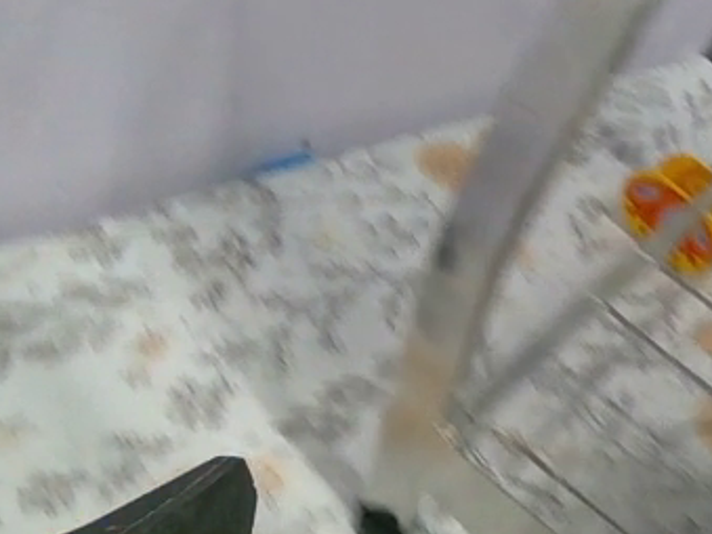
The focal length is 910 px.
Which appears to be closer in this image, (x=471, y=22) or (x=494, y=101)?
(x=471, y=22)

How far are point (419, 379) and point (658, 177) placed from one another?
25.9 cm

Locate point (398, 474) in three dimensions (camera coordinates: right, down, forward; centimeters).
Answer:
(1.4, 6.7, 29.2)

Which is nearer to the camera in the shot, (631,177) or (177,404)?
(177,404)

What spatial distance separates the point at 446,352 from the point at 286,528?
0.373 feet

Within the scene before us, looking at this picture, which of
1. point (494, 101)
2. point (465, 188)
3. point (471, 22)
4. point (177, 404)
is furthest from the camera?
point (494, 101)

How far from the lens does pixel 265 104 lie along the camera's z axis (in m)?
0.445

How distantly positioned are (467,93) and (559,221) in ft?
0.329

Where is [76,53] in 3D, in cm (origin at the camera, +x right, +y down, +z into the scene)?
(-10.3, -7.9, 37.7)

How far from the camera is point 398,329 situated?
0.399 metres

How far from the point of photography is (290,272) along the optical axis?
1.360 ft

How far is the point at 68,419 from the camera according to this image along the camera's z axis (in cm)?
34.7

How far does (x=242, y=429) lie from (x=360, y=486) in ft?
0.164

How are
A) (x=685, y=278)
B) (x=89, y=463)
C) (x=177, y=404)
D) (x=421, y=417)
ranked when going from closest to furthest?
(x=421, y=417) < (x=89, y=463) < (x=177, y=404) < (x=685, y=278)

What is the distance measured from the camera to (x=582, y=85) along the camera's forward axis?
0.204 metres

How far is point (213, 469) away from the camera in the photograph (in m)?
0.139

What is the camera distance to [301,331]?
39.1cm

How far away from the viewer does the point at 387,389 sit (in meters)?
0.373

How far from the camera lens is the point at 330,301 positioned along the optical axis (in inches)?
15.94

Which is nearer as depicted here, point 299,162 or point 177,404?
point 177,404

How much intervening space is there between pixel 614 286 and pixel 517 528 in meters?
0.173

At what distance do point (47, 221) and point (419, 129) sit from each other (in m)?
0.202

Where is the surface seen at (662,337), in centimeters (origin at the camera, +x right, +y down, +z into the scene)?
(14.6, 3.3, 41.5)
